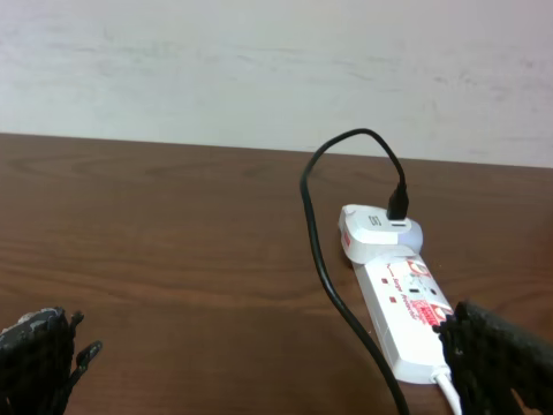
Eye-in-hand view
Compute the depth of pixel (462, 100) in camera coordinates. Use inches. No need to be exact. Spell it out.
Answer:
twenty-four inches
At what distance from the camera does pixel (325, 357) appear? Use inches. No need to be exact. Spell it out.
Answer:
eleven inches
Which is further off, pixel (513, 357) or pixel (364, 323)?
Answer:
pixel (364, 323)
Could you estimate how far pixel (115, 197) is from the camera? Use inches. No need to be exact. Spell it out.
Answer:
eighteen inches
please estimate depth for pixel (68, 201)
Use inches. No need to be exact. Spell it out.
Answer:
seventeen inches
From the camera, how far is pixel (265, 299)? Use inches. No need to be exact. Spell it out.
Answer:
thirteen inches
